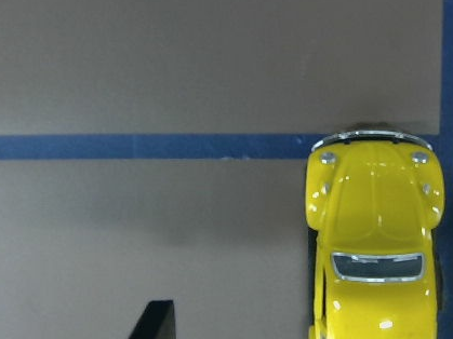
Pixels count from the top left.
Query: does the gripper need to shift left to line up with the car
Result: no
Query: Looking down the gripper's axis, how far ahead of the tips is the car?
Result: 0.013 m
